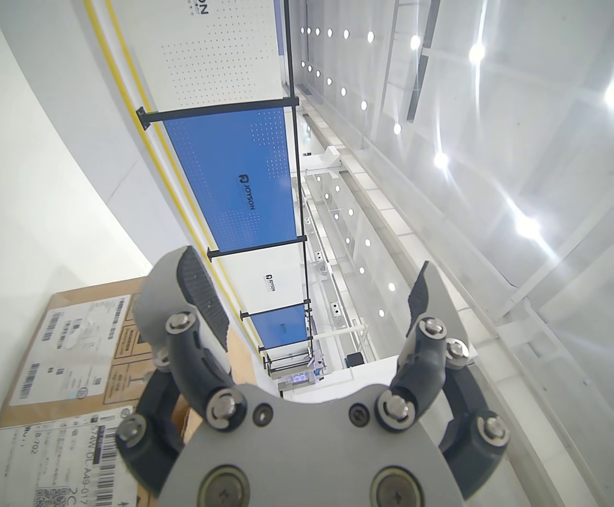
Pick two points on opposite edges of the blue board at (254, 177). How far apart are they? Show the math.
Real size ~ 92.2 cm
Opposite edges: (191, 186), (289, 173)
Apparent size = sqrt((289 - 191)**2 + (186 - 173)**2) = 99 px
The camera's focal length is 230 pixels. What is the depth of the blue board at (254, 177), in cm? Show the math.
Depth = focal length * real size / apparent size = 230 * 92.2 / 99 = 214.2 cm
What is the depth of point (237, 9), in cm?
134.1
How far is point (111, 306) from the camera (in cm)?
23.2
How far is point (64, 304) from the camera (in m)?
0.235
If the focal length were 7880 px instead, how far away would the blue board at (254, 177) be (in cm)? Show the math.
Depth = focal length * real size / apparent size = 7880 * 92.2 / 99 = 7338.7 cm
